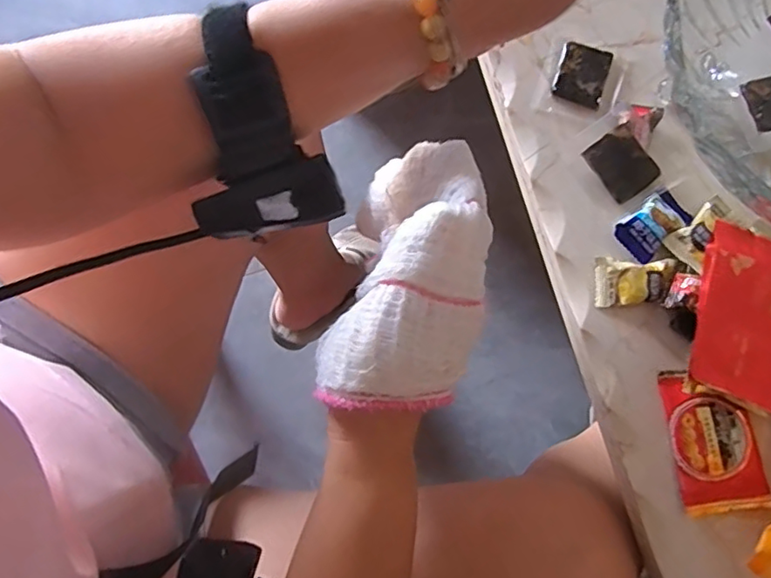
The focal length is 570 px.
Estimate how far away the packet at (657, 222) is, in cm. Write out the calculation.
Edges: (625, 249), (676, 201)
Physical size ~ 4.3 cm
Size in pixels = sqrt((676 - 625)**2 + (249 - 201)**2) = 70 px
Distance from the camera = focal length * physical size / size in pixels = 570 * 4.3 / 70 = 35.0 cm
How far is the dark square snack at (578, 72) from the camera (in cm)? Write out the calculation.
Edges: (590, 46), (572, 104)
Physical size ~ 4.1 cm
Size in pixels = sqrt((590 - 572)**2 + (104 - 46)**2) = 61 px
Distance from the camera = focal length * physical size / size in pixels = 570 * 4.1 / 61 = 38.3 cm
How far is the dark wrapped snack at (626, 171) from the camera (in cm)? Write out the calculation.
Edges: (601, 136), (643, 191)
Physical size ~ 4.3 cm
Size in pixels = sqrt((643 - 601)**2 + (191 - 136)**2) = 69 px
Distance from the camera = focal length * physical size / size in pixels = 570 * 4.3 / 69 = 35.5 cm
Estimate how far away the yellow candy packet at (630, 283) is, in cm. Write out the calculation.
Edges: (594, 269), (676, 270)
Physical size ~ 5.0 cm
Size in pixels = sqrt((676 - 594)**2 + (270 - 269)**2) = 82 px
Distance from the camera = focal length * physical size / size in pixels = 570 * 5.0 / 82 = 34.8 cm
